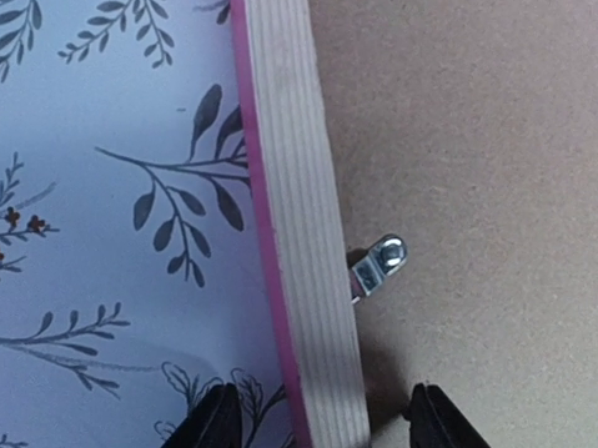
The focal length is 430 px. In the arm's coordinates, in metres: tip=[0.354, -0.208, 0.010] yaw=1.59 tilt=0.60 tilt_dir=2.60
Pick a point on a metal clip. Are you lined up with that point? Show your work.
Metal clip: pixel (387, 255)
Spot straight below the gripper: (325, 405)
Offset right in the image ≈ 0.019 m
Offset up in the image ≈ 0.037 m
Image right, in the arm's axes = (cos(yaw), sin(yaw)) = (cos(1.59), sin(1.59)) = (-0.019, 1.000)
Image up, in the arm's axes = (-sin(yaw), cos(yaw)) = (-1.000, -0.019)
Move = offset right × image right + offset up × image up = 0.019 × (-0.019, 1.000) + 0.037 × (-1.000, -0.019) = (-0.037, 0.018) m
Target = tip + move = (0.354, -0.208) + (-0.037, 0.018) = (0.317, -0.190) m
Distance to move = √((-0.037)² + 0.018²) = 0.041 m
Lined up (within 0.02 m)? 0.041 ≥ 0.02, so no
